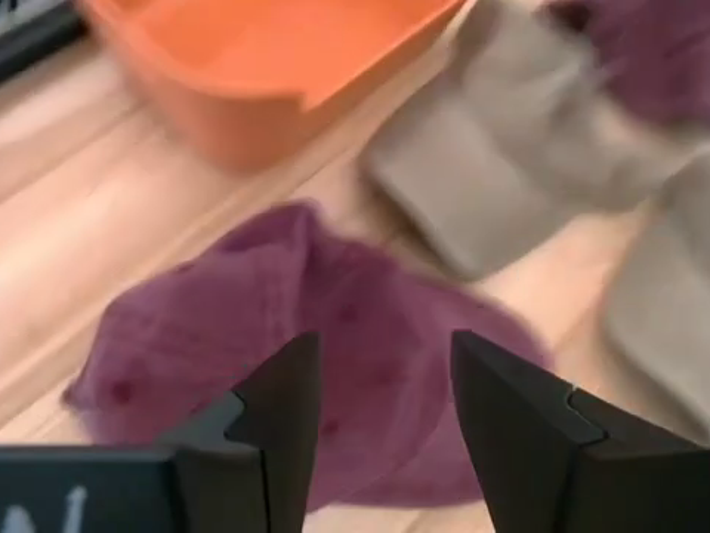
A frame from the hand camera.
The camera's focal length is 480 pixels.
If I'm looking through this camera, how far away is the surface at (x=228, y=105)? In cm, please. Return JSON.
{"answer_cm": 23.8}

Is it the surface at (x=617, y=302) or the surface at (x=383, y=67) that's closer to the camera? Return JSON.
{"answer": "surface at (x=383, y=67)"}

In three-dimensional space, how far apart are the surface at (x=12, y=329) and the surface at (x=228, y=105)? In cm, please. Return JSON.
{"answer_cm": 18.1}

